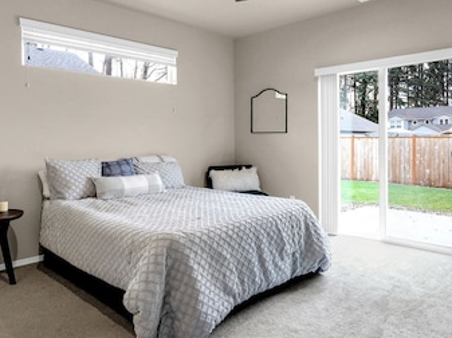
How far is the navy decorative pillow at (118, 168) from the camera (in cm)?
393.7
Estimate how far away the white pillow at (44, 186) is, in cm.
364.5
